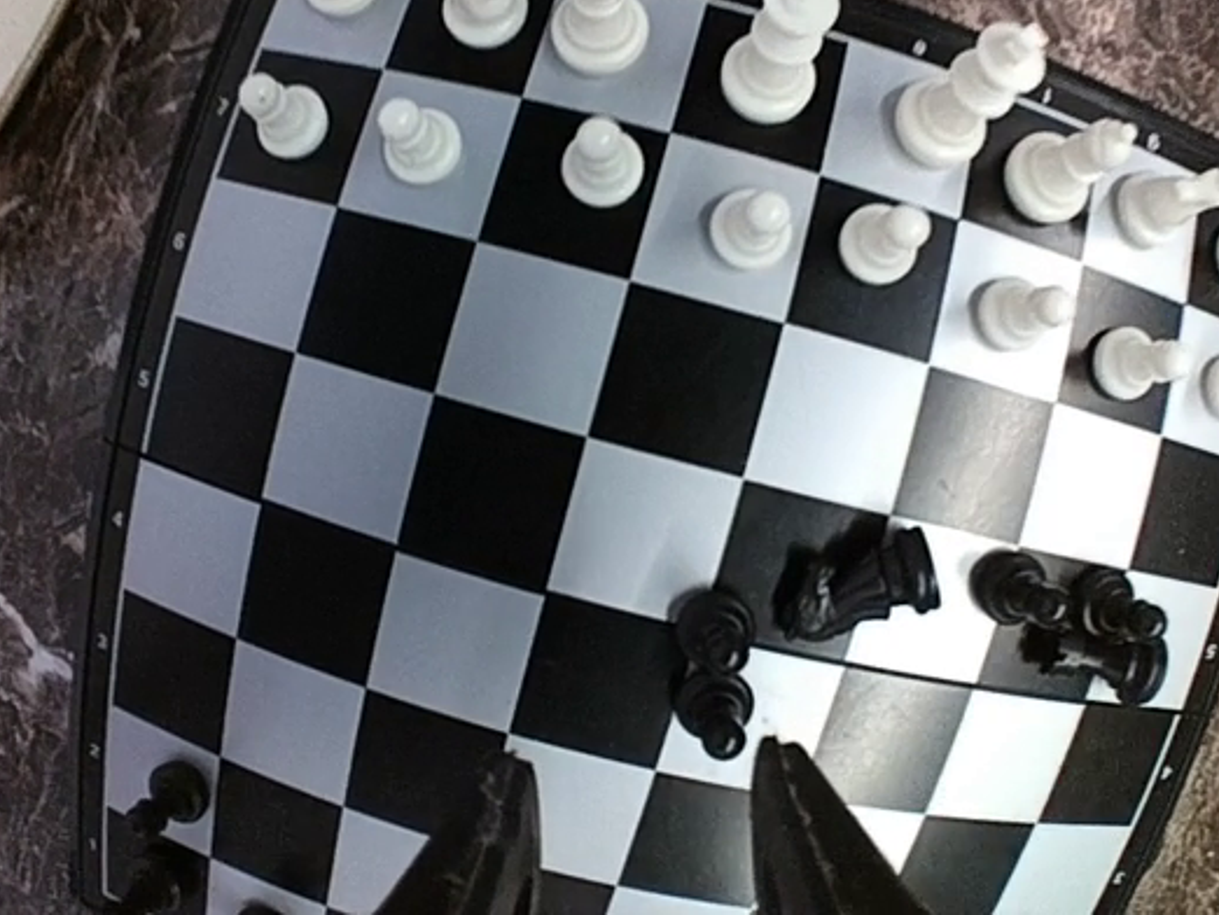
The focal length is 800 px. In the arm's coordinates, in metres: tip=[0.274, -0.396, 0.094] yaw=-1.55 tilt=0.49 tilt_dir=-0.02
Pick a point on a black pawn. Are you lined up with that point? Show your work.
Black pawn: pixel (711, 703)
Where the gripper would land: (639, 650)
Error right in the image ≈ 0.014 m
Error up in the image ≈ -0.008 m
Image right, in the arm's axes = (cos(yaw), sin(yaw)) = (cos(-1.55), sin(-1.55)) = (0.021, -1.000)
Image up, in the arm's axes = (-sin(yaw), cos(yaw)) = (1.000, 0.021)
Move = error right × image right + error up × image up = 0.014 × (0.021, -1.000) + (-0.008) × (1.000, 0.021) = (-0.008, -0.014) m
Target = tip + move = (0.274, -0.396) + (-0.008, -0.014) = (0.266, -0.410) m
Length of the move = √((-0.008)² + (-0.014)²) = 0.016 m
Lined up (within 0.02 m)? 0.016 < 0.02, so yes
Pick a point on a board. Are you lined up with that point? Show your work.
Board: pixel (442, 430)
Where the gripper would land: (639, 650)
Error right in the image ≈ -0.037 m
Error up in the image ≈ 0.045 m
Image right, in the arm's axes = (cos(yaw), sin(yaw)) = (cos(-1.55), sin(-1.55)) = (0.021, -1.000)
Image up, in the arm's axes = (-sin(yaw), cos(yaw)) = (1.000, 0.021)
Move = error right × image right + error up × image up = -0.037 × (0.021, -1.000) + 0.045 × (1.000, 0.021) = (0.044, 0.038) m
Target = tip + move = (0.274, -0.396) + (0.044, 0.038) = (0.318, -0.358) m
Length of the move = √(0.044² + 0.038²) = 0.058 m
Lined up (within 0.02 m)? 0.058 ≥ 0.02, so no
